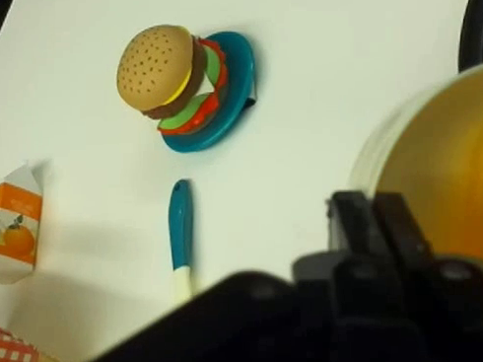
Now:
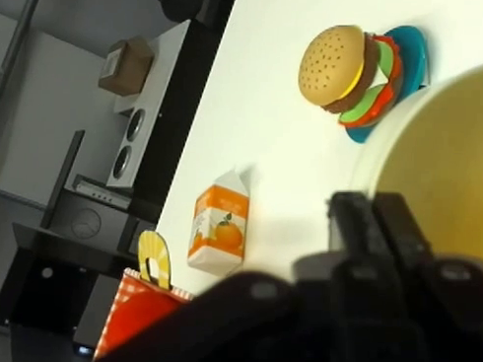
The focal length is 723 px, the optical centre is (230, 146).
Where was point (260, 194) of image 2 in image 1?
[56, 195]
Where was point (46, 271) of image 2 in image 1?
out of view
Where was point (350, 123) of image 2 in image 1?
[169, 130]
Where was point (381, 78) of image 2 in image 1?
[208, 86]
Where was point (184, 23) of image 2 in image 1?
out of view
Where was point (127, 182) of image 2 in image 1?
out of view
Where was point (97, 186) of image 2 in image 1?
out of view
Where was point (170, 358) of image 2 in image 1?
on the gripper
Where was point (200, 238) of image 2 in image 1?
out of view
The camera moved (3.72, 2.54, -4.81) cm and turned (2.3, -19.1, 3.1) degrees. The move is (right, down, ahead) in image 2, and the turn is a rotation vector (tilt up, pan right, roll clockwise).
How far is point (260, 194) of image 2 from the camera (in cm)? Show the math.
Same point in image 1: (56, 195)
Lens distortion: small
With the camera's turn undone = (56, 195) rotated by (-2.3, 19.1, -3.1) degrees = (304, 226)
Disparity in x = 304 - 260 = 44 px
Pixels from centre = 304 - 230 = 74 px
Depth = (focal length * move right - pixels from centre * move ahead) / disparity = (723 * 3.72 - 74 * (-4.81)) / 44 = (2689.56 - (-355.94)) / 44 = 3045.5 / 44 = 69.2 cm
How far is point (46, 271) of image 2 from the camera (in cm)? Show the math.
Same point in image 1: out of view, so can't triangulate
Depth by eye: about 246.1 cm
